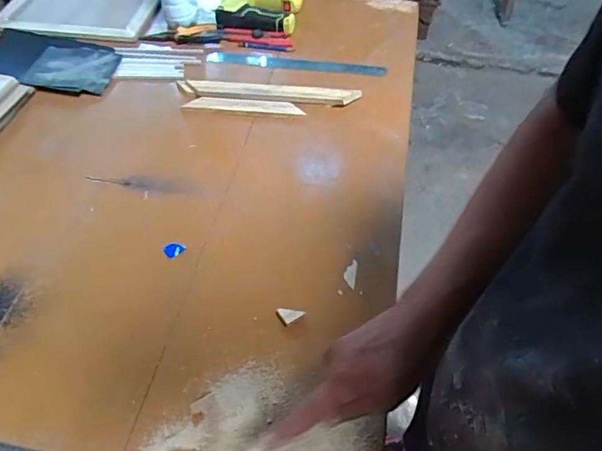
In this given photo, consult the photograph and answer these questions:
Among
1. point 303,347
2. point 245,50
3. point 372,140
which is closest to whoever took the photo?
point 303,347

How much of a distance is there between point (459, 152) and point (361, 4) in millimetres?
1014

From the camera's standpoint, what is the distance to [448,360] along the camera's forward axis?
0.345 m

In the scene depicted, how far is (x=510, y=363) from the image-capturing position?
0.891 ft

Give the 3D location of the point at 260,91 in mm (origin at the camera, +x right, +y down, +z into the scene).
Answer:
(-67, -222, 812)

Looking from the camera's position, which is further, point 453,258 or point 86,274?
point 86,274

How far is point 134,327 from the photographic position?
565mm

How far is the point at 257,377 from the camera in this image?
529 mm

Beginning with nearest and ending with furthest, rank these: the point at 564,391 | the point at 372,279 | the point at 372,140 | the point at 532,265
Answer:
the point at 564,391 → the point at 532,265 → the point at 372,279 → the point at 372,140

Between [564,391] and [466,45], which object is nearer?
[564,391]

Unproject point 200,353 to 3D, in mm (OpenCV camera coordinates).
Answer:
(-112, 142, 547)

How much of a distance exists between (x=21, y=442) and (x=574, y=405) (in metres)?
0.492

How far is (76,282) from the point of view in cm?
59.9

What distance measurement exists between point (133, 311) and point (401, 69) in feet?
1.975

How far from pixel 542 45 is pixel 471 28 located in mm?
332

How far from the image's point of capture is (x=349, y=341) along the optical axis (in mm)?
431

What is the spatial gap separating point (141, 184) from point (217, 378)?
313 millimetres

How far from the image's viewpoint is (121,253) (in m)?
0.629

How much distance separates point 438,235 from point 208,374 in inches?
48.67

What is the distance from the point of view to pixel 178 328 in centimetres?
56.6

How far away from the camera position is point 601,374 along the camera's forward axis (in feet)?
0.675

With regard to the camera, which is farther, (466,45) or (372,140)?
(466,45)

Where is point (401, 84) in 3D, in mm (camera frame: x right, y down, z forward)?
(171, -239, 837)
